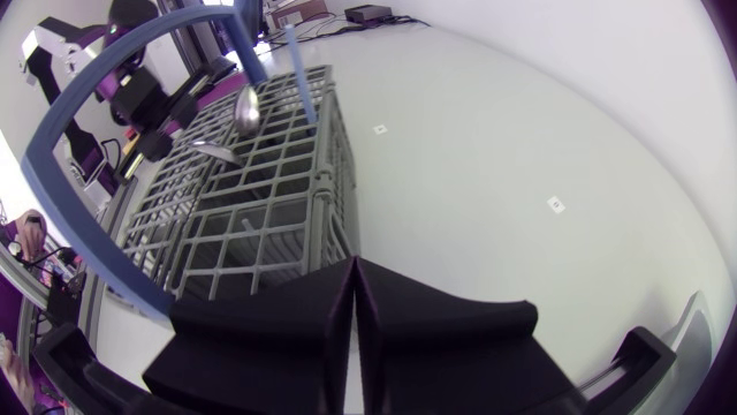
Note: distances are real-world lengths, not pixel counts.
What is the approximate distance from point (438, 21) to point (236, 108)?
2.480 feet

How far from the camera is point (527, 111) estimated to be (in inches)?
12.08

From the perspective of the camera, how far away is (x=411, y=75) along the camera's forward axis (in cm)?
43.9

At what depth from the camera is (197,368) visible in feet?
0.099

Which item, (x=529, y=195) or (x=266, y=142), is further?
(x=529, y=195)

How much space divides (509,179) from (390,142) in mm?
148

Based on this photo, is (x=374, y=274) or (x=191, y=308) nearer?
(x=191, y=308)

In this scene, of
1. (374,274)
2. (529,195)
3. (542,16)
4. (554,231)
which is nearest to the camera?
(374,274)

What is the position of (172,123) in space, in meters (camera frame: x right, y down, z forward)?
(-0.548, -0.208, 0.612)

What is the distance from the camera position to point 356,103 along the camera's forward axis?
15.93 inches

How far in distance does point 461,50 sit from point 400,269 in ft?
1.724

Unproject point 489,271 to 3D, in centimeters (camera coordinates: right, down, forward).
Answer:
(10.6, 6.2, 18.5)

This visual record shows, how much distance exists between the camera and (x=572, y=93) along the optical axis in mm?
320

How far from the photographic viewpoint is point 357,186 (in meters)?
0.279

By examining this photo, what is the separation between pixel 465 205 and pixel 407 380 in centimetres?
22.1

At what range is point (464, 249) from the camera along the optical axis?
20.3cm

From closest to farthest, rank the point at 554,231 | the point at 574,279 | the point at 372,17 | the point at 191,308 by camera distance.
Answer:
the point at 191,308 → the point at 574,279 → the point at 554,231 → the point at 372,17

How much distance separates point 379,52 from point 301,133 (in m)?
0.519

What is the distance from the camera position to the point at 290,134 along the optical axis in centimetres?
15.4

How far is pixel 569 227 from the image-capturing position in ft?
0.608

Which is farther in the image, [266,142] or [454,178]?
[454,178]

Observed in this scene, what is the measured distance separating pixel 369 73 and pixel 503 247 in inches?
16.45

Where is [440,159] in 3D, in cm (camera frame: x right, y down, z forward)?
(9.2, -3.9, 27.9)
